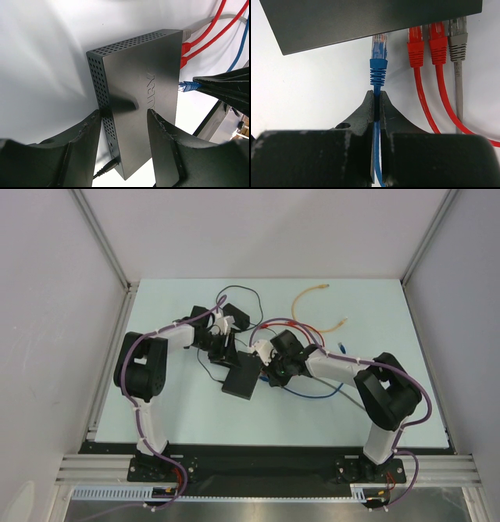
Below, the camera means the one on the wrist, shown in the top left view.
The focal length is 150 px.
(1) Give the lateral move that would center the gripper on the black switch seen at [140, 78].
Solution: right: 0.6 inches
(2) how far ahead of the gripper tips is the black switch seen at [140, 78] along its axis
Solution: 0.8 inches
